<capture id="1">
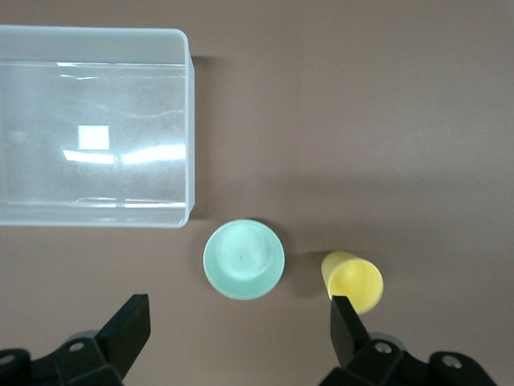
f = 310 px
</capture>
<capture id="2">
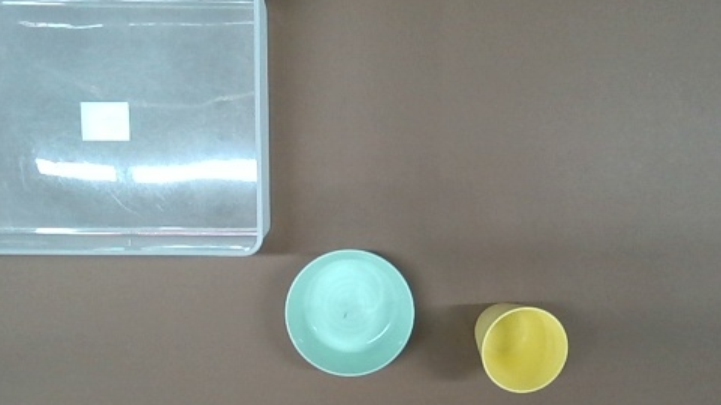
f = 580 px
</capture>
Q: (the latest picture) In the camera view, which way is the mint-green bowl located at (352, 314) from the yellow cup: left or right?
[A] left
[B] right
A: [A] left
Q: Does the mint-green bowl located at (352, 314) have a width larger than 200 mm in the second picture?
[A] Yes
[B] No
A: [B] No
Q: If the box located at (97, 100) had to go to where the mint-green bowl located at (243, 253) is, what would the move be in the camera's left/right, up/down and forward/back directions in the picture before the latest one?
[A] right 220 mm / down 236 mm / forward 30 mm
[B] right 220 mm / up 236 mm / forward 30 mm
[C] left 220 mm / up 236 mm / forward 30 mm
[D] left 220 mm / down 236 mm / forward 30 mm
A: [A] right 220 mm / down 236 mm / forward 30 mm
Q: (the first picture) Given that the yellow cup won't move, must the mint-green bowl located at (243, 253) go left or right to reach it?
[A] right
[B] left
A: [A] right
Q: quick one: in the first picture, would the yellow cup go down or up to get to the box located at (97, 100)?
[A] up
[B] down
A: [A] up
